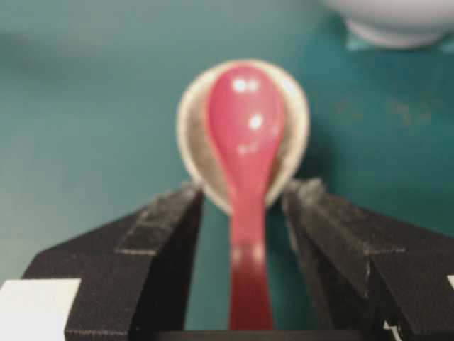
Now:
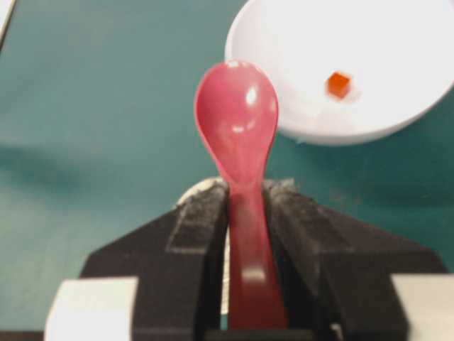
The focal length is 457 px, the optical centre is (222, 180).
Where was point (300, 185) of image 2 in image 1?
[351, 94]
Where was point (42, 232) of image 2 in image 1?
[15, 121]
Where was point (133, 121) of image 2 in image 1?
[147, 16]
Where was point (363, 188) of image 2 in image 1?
[433, 102]
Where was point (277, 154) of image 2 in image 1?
[323, 59]
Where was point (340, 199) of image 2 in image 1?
[403, 112]
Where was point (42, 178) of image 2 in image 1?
[26, 65]
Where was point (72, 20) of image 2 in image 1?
out of view
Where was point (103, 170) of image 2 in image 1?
[102, 62]
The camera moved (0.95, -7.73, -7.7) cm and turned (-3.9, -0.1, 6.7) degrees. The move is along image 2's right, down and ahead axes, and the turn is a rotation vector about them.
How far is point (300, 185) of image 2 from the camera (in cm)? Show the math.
In image 1: (351, 94)
Lens distortion: small
With the camera's turn undone = (351, 94) rotated by (3.9, 0.1, -6.7) degrees = (341, 46)
Parallax in y = 46 - 185 = -139 px
Pixels from centre = 46 - 180 = -134 px
Depth = (focal length × move down - pixels from centre × move ahead) / parallax = (457 × (-7.73) - (-134) × (-7.7)) / (-139) = (-3532.61 - 1031.8) / (-139) = -4564.41 / (-139) = 32.8 cm
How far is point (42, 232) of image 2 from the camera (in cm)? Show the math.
In image 1: (15, 121)
Lens distortion: small
With the camera's turn undone = (15, 121) rotated by (3.9, 0.1, -6.7) degrees = (7, 114)
Parallax in y = 114 - 232 = -118 px
Pixels from centre = 114 - 180 = -66 px
Depth = (focal length × move down - pixels from centre × move ahead) / parallax = (457 × (-7.73) - (-66) × (-7.7)) / (-118) = (-3532.61 - 508.2) / (-118) = -4040.81 / (-118) = 34.2 cm
